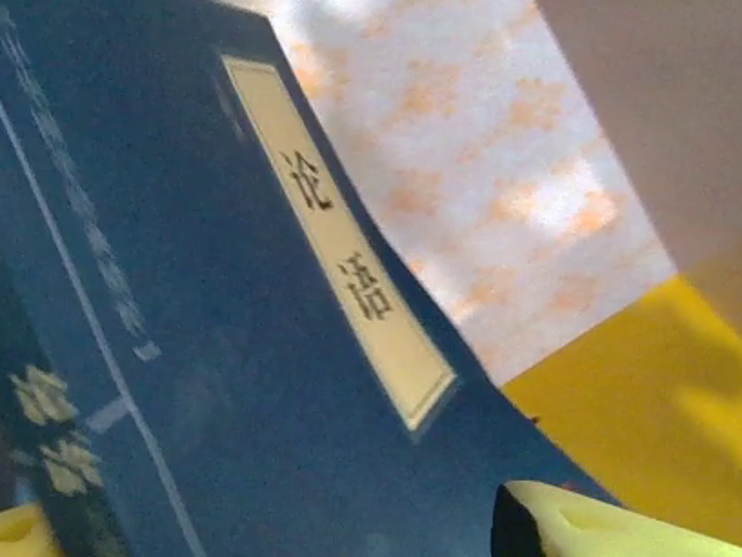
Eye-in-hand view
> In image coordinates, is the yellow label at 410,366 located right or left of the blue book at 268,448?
Right
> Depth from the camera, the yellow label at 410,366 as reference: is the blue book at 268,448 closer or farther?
Closer
